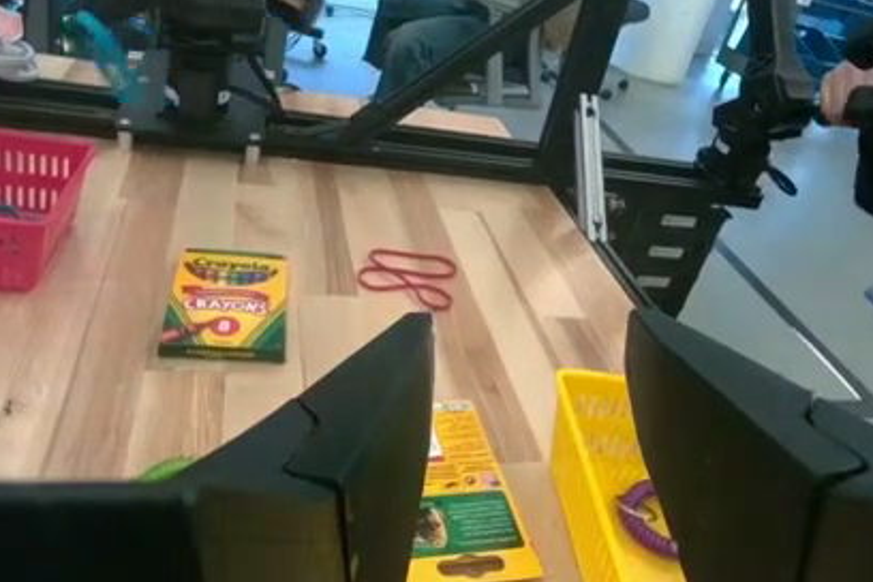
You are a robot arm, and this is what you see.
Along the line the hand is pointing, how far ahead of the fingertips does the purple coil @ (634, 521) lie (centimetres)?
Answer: 19 cm
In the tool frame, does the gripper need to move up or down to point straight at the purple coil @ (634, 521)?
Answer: down
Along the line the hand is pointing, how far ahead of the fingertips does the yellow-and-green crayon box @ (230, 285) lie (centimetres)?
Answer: 31 cm
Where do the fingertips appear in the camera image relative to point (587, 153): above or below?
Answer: below
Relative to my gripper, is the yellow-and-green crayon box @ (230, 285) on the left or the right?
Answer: left
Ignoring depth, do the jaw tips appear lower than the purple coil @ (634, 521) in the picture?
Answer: no
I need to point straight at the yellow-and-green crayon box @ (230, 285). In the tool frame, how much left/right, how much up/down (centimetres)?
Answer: left: 17 cm; down: 14 cm
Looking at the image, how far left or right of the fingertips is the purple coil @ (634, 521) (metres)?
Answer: right: 0.07 m
